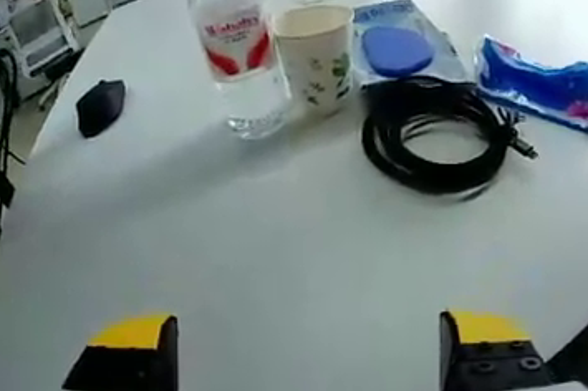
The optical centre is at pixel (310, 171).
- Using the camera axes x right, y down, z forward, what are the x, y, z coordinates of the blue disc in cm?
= (9.4, -12.1, 35.4)
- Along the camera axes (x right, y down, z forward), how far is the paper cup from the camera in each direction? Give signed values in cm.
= (1.0, -9.4, 24.3)
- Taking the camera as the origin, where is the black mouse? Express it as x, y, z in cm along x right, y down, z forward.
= (-24.1, -6.4, 34.4)
